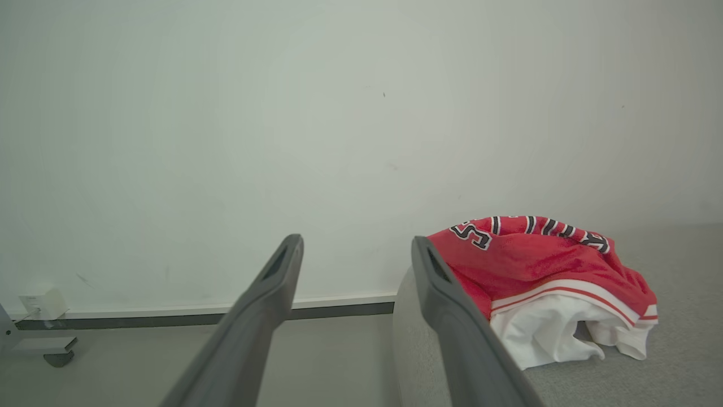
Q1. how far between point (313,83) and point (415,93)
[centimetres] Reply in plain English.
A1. Just about 21.6 cm.

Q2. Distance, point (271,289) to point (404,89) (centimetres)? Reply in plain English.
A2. It's about 59.8 cm.

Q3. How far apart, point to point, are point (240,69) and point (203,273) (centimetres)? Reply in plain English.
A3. That's roughly 52.8 cm.

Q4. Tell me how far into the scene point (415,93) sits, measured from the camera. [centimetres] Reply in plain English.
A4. The depth is 58.0 cm.

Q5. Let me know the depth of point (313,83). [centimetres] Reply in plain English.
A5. 57.1 cm from the camera.

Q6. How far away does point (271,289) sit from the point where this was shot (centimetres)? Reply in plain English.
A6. Looks like 7.9 cm.

